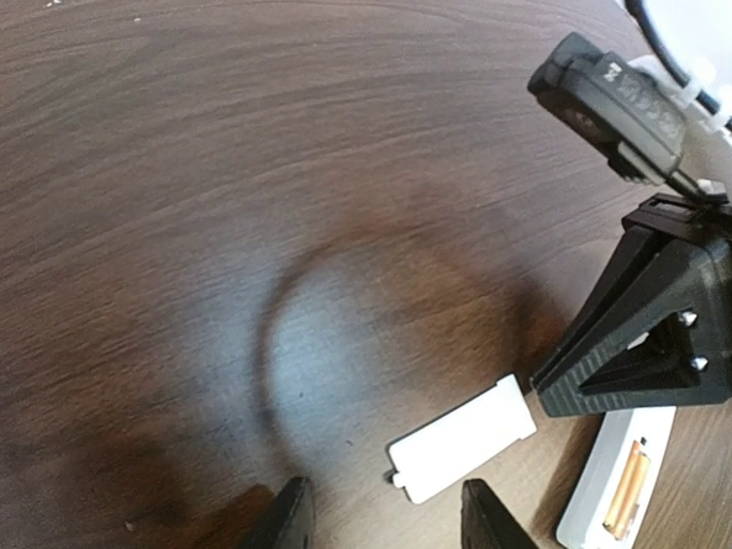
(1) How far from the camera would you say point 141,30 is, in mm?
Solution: 159 millimetres.
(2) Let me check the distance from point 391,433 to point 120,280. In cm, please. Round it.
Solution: 11 centimetres.
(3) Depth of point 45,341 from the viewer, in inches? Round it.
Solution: 4 inches.
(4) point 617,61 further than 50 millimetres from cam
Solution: Yes.
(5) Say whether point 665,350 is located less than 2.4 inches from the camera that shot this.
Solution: No.
